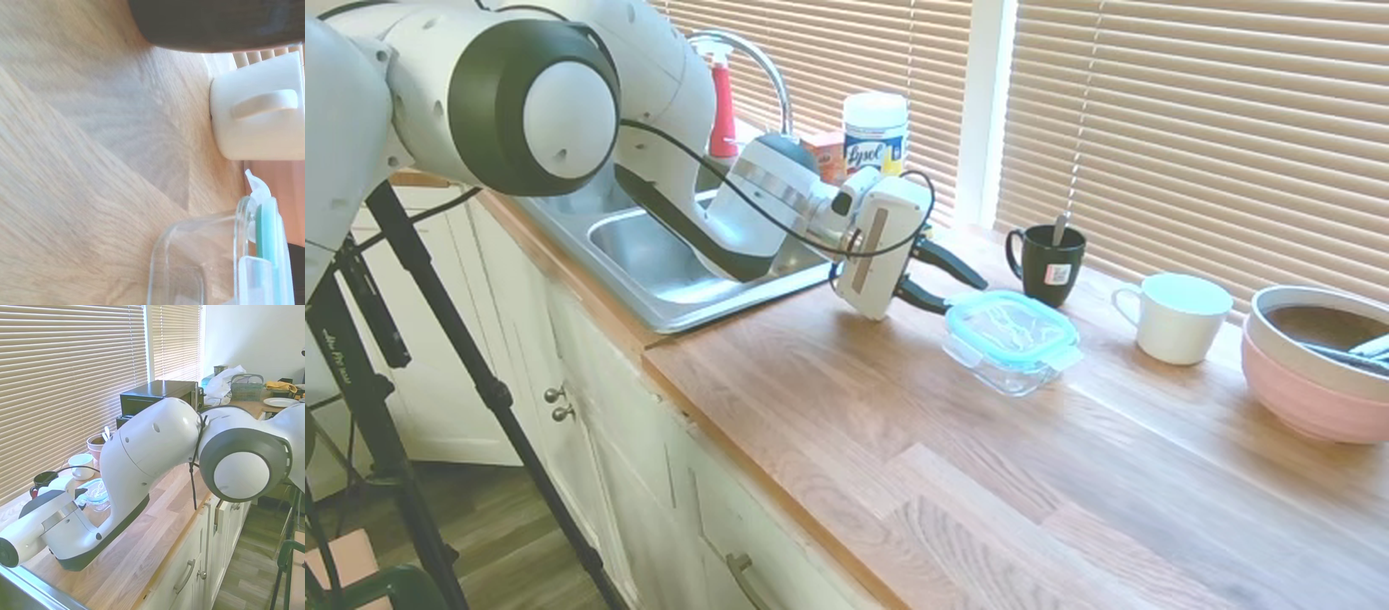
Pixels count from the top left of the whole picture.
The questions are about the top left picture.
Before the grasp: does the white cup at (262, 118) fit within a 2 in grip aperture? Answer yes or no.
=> No
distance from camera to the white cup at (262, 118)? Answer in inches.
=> 13.0
